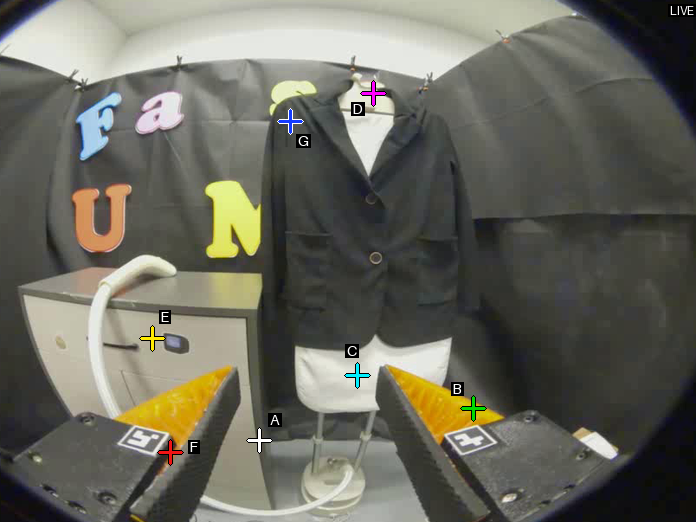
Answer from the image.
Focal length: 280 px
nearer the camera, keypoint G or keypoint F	Keypoint F.
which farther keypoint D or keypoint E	Keypoint D.
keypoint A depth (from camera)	42.4 cm.
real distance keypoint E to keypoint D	74.1 cm.
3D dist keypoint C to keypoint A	25.8 cm.
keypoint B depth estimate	9.3 cm.
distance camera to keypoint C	49.7 cm.
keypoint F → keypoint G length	60.5 cm.
